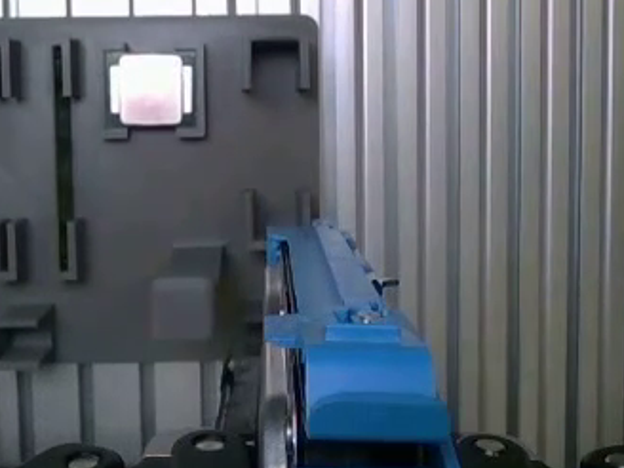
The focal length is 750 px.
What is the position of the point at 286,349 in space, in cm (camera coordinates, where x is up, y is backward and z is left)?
(-1.8, -12.2, 0.4)

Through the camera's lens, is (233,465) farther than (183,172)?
No

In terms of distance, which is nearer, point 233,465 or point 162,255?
point 233,465

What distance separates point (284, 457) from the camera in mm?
105

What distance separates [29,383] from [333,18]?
0.304 metres

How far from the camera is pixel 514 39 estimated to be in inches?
18.74

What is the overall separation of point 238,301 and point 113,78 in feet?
0.521

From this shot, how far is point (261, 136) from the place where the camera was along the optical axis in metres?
0.461

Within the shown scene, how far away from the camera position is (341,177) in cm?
47.7

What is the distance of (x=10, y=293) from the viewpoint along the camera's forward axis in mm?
460

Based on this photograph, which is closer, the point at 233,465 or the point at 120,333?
the point at 233,465

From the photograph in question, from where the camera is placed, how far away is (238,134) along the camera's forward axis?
45.9 centimetres

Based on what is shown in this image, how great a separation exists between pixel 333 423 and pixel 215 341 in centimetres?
38.7

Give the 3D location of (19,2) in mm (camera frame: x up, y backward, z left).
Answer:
(143, -442, 182)

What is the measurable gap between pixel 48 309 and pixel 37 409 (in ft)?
0.243

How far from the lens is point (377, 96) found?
1.546 ft

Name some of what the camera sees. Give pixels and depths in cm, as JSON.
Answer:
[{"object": "grey fixture plate", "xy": [153, 198], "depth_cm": 46.1}, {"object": "small square pale-topped chip", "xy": [153, 94], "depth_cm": 43.8}, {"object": "disk", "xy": [276, 429], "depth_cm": 10.9}]

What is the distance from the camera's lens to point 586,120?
0.486 metres
